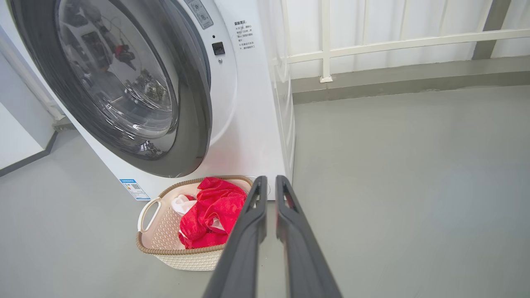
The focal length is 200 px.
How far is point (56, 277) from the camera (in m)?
0.580
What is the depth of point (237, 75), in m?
0.425
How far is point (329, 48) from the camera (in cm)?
110.8
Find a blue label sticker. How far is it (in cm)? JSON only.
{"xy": [129, 183], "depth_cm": 72.9}
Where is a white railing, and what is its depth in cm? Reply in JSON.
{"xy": [481, 35], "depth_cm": 98.6}
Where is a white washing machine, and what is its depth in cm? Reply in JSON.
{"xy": [151, 124], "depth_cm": 53.5}
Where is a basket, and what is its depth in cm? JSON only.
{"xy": [159, 243], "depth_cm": 52.7}
